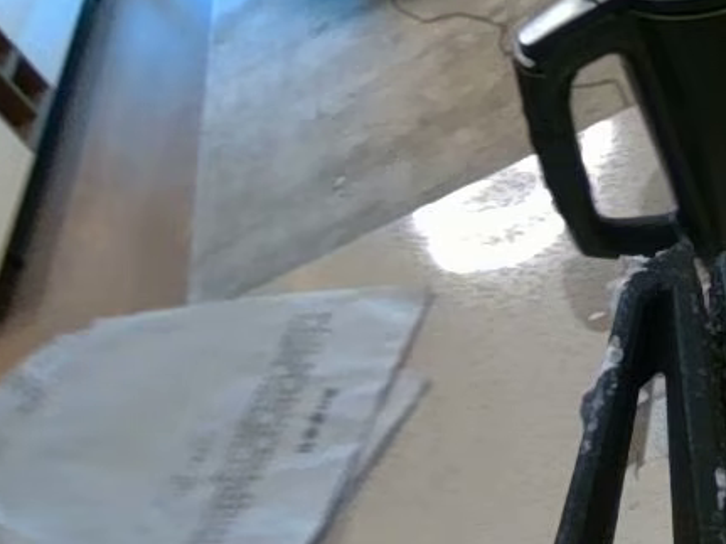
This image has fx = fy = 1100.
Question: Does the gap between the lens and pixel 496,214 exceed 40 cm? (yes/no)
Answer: yes

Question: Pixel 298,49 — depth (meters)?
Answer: The depth is 3.194 m.

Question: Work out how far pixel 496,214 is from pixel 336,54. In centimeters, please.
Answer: My estimate is 243.2 cm.

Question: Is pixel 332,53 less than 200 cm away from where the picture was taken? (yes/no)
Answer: no

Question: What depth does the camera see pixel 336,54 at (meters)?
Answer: Maybe 3.069 m.

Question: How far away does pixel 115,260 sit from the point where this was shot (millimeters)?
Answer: Close to 2877 mm.

